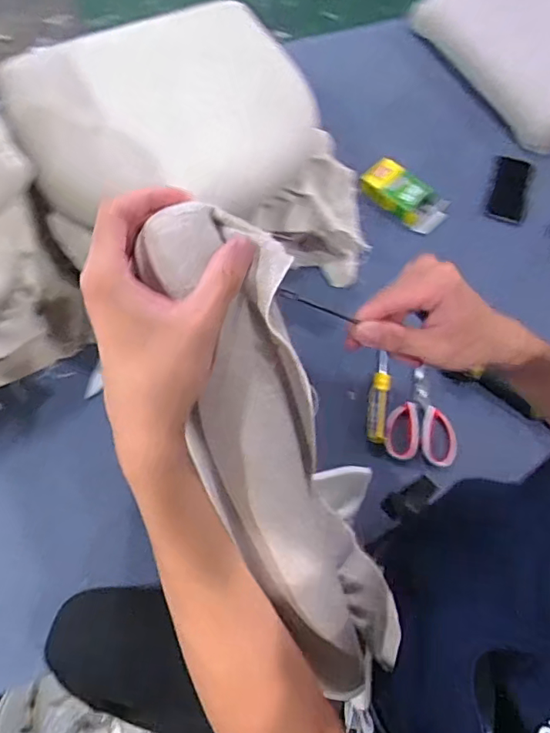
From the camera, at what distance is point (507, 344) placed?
0.39 meters

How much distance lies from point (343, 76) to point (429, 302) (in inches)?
37.38

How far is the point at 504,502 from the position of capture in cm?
54.8

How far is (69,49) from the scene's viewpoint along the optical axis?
835 millimetres

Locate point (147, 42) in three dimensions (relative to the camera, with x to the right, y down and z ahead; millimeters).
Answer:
(-203, -516, 827)

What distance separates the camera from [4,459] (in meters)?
0.75

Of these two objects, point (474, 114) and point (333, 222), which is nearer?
point (333, 222)

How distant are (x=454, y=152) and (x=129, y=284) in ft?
3.43

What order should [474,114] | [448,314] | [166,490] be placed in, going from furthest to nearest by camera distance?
[474,114] > [448,314] > [166,490]

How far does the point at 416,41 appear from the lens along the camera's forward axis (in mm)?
1129

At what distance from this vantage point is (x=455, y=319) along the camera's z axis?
14.18 inches

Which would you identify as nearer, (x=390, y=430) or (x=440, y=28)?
(x=390, y=430)

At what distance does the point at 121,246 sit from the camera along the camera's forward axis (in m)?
0.29

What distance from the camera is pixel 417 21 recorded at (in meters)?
1.14

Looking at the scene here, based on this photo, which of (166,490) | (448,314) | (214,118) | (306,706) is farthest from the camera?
(214,118)

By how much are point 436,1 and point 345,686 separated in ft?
4.25

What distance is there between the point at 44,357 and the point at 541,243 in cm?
86.8

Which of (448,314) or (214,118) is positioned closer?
(448,314)

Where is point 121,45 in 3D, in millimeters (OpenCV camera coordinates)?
(-247, -516, 836)

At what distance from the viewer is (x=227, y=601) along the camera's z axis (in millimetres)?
308

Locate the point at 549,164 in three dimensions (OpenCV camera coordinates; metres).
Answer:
(0.532, -0.391, 1.005)

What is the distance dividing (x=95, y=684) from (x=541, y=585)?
1.631 feet

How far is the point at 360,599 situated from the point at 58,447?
0.53 metres
